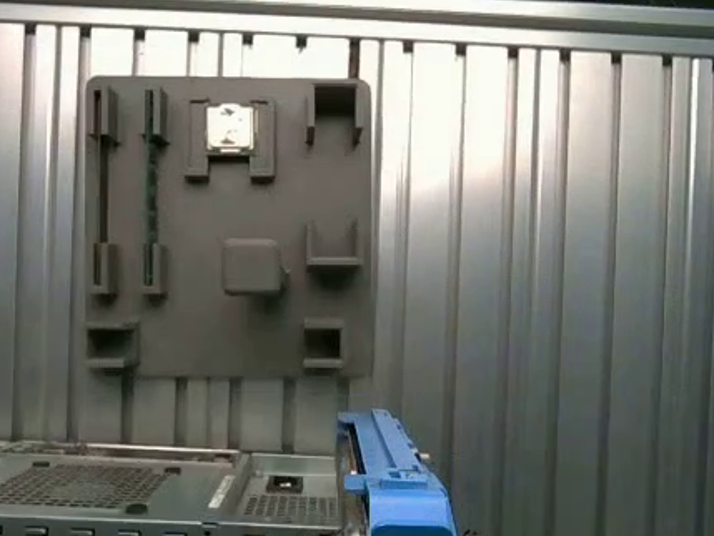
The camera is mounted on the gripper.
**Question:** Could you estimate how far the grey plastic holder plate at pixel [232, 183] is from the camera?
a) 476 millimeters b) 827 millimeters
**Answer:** a

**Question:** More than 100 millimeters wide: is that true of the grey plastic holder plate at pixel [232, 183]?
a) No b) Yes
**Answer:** b

